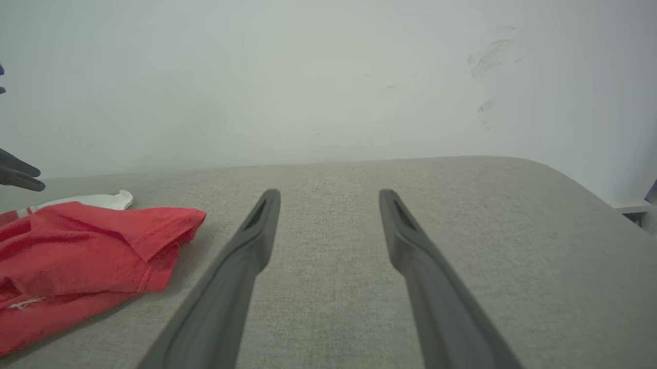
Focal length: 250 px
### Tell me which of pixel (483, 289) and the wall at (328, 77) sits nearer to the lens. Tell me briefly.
Pixel (483, 289).

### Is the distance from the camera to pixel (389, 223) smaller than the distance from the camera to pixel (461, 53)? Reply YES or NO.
YES

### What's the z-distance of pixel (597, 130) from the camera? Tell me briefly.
Roughly 0.558 metres from the viewpoint.

